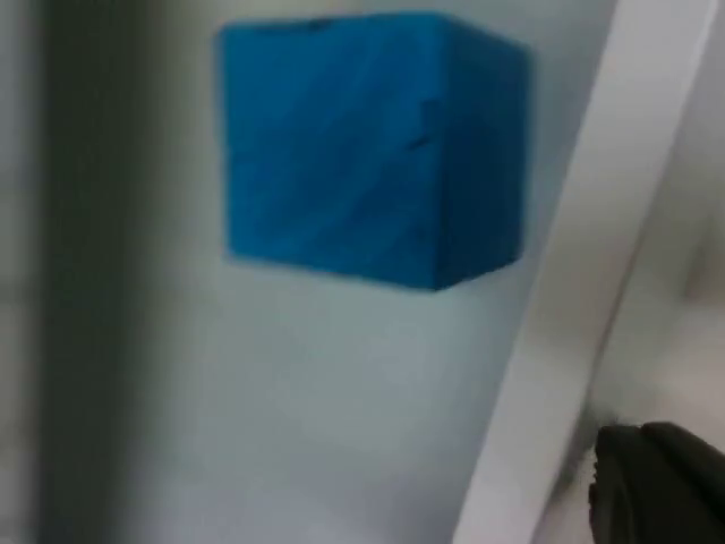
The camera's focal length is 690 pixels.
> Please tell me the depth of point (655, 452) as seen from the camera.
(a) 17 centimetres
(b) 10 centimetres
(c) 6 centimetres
b
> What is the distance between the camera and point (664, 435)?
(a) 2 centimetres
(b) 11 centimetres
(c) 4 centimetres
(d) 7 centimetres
b
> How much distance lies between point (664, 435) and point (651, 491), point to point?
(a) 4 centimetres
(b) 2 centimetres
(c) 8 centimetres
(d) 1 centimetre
b
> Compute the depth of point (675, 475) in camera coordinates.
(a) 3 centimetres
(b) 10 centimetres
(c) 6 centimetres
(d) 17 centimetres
b
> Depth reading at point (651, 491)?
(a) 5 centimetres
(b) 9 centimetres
b
